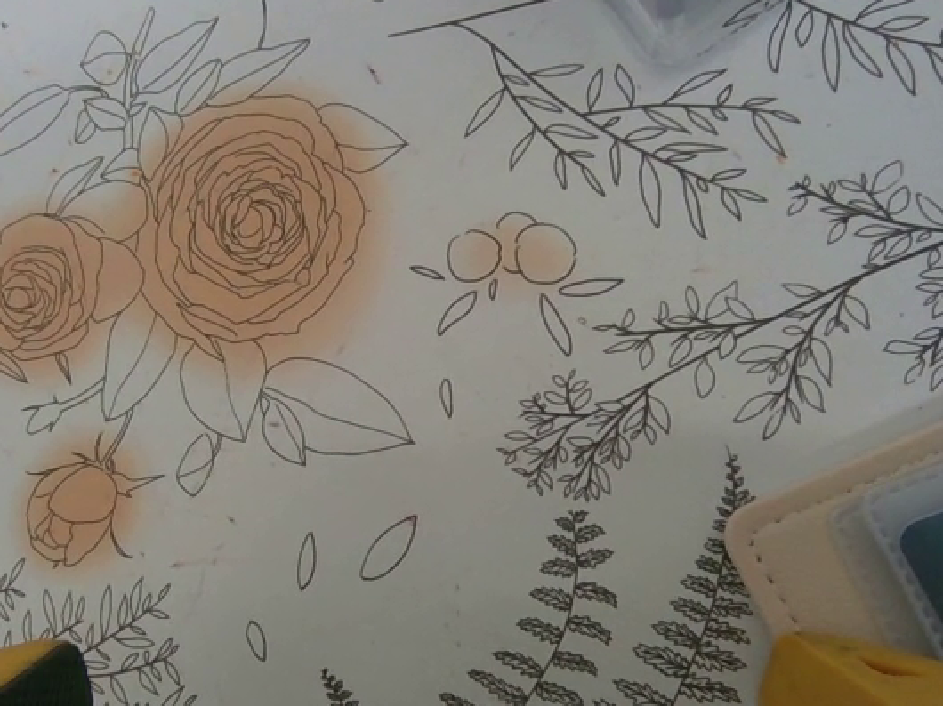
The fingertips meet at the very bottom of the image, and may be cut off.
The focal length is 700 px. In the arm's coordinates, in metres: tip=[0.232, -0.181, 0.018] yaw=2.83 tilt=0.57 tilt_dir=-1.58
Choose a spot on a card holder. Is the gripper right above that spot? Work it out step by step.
Card holder: at (814, 548)
Spot straight below the gripper: (438, 650)
Error right in the picture: about 0.052 m
Error up in the picture: about 0.015 m
Picture right, in the arm's axes = (cos(yaw), sin(yaw)) = (cos(2.83), sin(2.83)) = (-0.952, 0.307)
Picture up, in the arm's axes = (-sin(yaw), cos(yaw)) = (-0.307, -0.952)
Move = error right * picture right + error up * picture up = 0.052 * (-0.952, 0.307) + 0.015 * (-0.307, -0.952) = (-0.054, 0.002) m
New position = tip + move = (0.232, -0.181) + (-0.054, 0.002) = (0.178, -0.179) m
Length of the move = sqrt((-0.054)^2 + 0.002^2) = 0.054 m
Lined up (within 0.02 m)? 0.054 >= 0.02, so no
